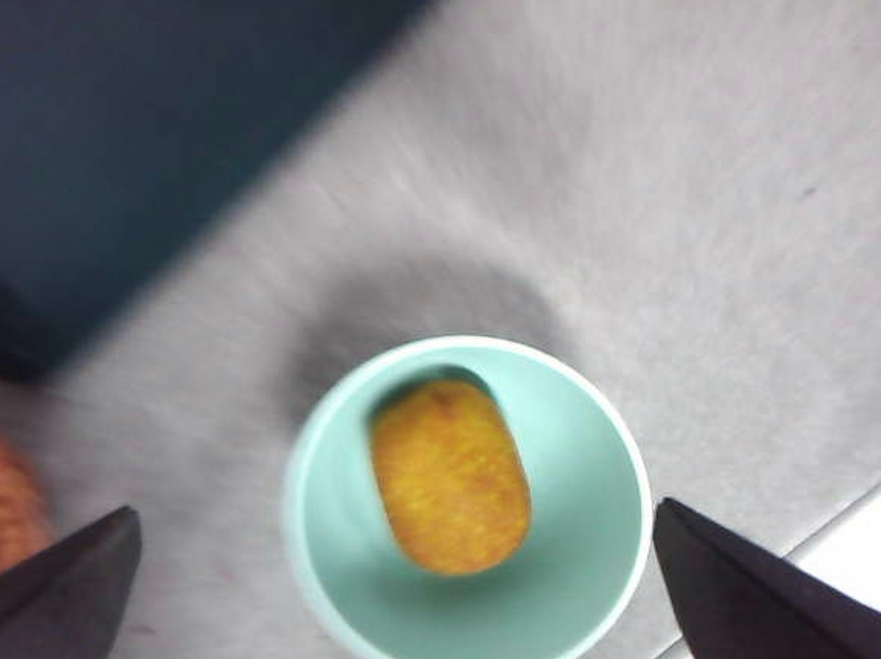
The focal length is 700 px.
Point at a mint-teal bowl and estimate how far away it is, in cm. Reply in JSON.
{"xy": [497, 629], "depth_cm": 26.3}
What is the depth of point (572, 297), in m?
0.28
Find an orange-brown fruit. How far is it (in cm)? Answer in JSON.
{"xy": [445, 456], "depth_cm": 25.2}
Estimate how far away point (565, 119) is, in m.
0.28
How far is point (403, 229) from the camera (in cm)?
28.5
